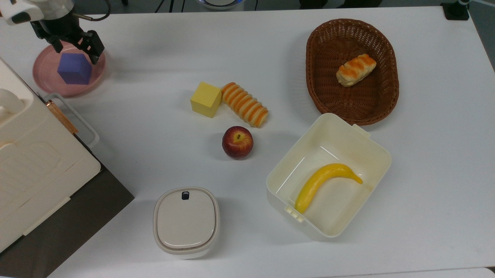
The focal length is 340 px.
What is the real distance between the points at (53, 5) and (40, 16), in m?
0.037
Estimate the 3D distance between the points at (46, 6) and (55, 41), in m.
0.189
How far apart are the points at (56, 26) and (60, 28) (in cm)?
1.0
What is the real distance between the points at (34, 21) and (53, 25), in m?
0.090
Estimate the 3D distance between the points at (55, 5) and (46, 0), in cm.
2.1
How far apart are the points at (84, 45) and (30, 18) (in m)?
0.136
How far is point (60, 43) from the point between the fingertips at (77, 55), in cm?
4.6
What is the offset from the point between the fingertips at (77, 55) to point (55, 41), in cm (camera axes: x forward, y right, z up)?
-3.1, -3.7, 2.3
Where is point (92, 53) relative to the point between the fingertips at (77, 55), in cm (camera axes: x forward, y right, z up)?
-4.6, 5.5, -0.8
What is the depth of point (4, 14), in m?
0.627
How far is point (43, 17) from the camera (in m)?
0.655
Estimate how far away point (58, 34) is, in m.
0.711
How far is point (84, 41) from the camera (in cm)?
77.8
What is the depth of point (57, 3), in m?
0.640
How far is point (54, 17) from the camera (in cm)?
66.2
